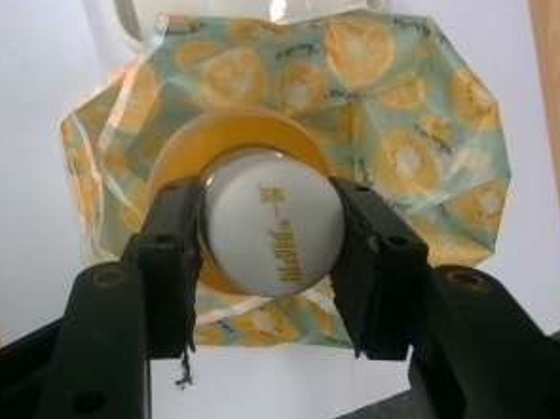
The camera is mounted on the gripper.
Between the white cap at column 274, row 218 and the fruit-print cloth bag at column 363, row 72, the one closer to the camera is the white cap.
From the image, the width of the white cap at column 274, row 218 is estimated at 3.0cm.
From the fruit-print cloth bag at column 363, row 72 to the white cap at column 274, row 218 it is 21.9cm.
